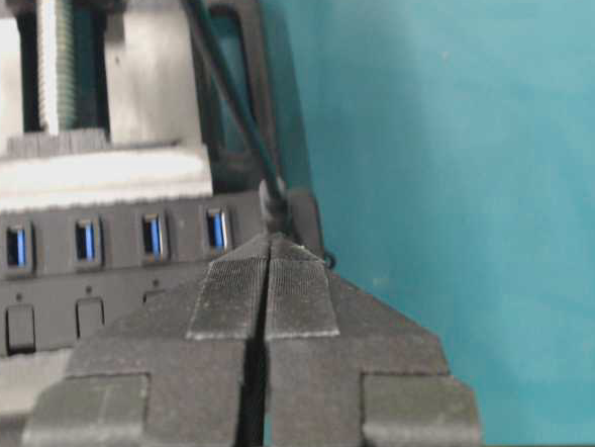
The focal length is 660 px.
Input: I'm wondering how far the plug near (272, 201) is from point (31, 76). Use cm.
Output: 13.1
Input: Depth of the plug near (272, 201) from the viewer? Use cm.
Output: 18.2
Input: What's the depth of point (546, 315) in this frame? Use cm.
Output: 27.9
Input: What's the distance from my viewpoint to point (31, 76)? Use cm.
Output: 25.5
